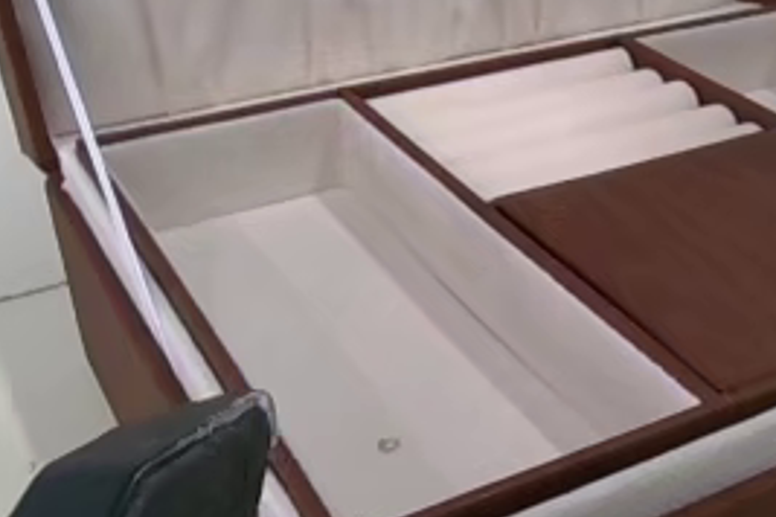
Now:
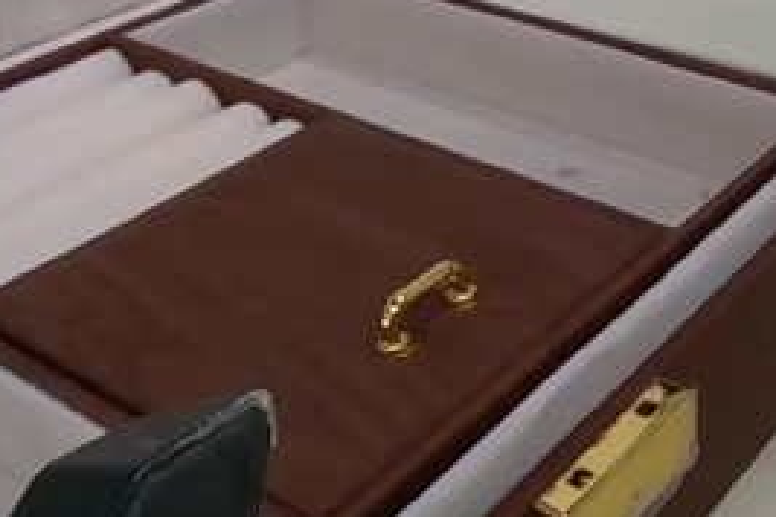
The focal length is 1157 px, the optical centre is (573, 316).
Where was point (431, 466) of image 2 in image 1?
out of view
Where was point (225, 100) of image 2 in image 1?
[703, 100]
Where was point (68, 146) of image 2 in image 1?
[579, 111]
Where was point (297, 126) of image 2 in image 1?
[758, 128]
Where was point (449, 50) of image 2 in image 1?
out of view
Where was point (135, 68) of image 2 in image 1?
[636, 65]
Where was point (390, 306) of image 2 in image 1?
out of view
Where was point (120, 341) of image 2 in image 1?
[599, 245]
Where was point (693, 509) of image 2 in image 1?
out of view
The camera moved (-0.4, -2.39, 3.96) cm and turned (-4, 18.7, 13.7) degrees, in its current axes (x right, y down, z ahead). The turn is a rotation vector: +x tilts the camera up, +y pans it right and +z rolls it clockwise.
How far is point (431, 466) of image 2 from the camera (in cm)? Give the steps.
Same point in image 1: out of view, so can't triangulate
Depth by eye: about 14.7 cm
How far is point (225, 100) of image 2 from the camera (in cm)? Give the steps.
Same point in image 1: (703, 100)
Lens distortion: small
Without the rotation = (703, 100) rotated by (4, -18.7, -13.7) degrees = (255, 29)
Shift in y = 29 - 100 = -71 px
Pixels from centre = 29 - 316 = -287 px
Depth = (focal length * move down - pixels from centre * move ahead) / shift = (1157 * (-2.39) - (-287) * 3.96) / (-71) = (-2765.23 - (-1136.52)) / (-71) = -1628.71 / (-71) = 22.9 cm
